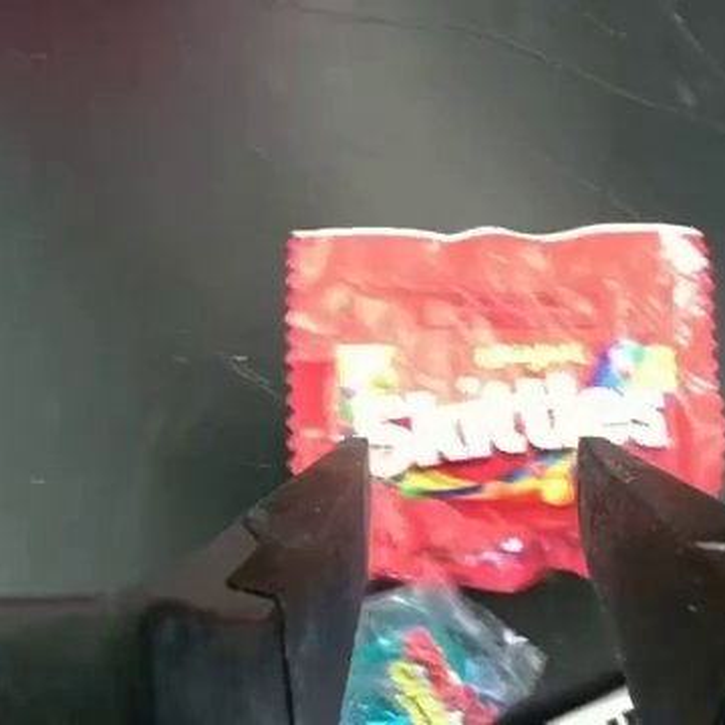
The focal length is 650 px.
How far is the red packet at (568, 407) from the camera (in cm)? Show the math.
Physical size ≈ 8.5 cm
Endpoints: (288, 412), (723, 405)
Size in pixels = √((723 - 288)² + (412 - 405)²) = 435 px
Distance from the camera = focal length · physical size / size in pixels = 650 · 8.5 / 435 = 12.7 cm
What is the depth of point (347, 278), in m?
0.129
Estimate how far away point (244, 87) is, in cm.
13.3
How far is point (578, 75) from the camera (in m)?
0.136
